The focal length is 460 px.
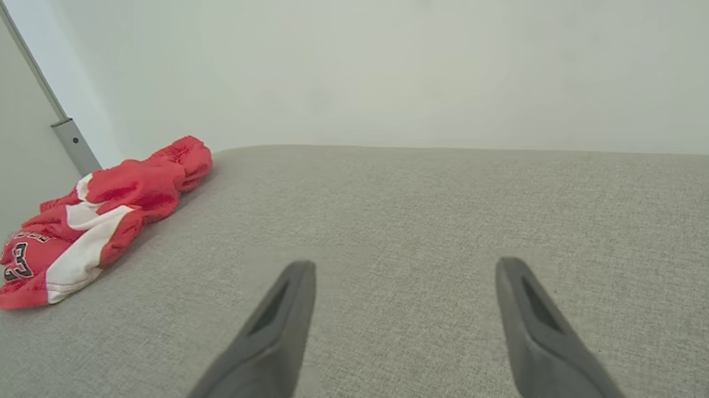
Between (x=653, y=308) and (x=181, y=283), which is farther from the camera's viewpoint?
(x=181, y=283)

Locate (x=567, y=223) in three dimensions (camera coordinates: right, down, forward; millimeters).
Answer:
(128, 13, 260)

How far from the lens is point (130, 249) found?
0.408m

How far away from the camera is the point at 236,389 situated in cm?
7.5

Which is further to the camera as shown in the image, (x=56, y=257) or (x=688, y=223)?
(x=56, y=257)

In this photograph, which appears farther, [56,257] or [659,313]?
[56,257]

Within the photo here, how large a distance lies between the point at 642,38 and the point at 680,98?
0.074 meters

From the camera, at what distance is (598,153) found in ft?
1.125

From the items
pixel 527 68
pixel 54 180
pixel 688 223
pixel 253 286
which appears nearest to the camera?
pixel 688 223

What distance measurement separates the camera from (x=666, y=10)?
42.1 centimetres

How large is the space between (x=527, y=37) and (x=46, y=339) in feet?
1.711

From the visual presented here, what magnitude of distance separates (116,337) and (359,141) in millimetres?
478

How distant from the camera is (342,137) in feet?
2.385

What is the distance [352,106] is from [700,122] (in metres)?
0.445

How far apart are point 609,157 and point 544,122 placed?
21.7 cm

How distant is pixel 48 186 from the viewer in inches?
40.48

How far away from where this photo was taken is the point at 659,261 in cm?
20.7

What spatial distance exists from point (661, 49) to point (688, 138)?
3.86 inches

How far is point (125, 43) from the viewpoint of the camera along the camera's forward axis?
93.4 cm

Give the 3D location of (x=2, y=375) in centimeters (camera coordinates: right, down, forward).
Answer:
(-22.8, 11.5, 31.1)

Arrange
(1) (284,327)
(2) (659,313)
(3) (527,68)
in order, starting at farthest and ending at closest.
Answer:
1. (3) (527,68)
2. (2) (659,313)
3. (1) (284,327)

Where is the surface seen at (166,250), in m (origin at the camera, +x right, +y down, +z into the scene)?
(-0.147, 0.042, 0.383)

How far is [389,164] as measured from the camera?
421 mm
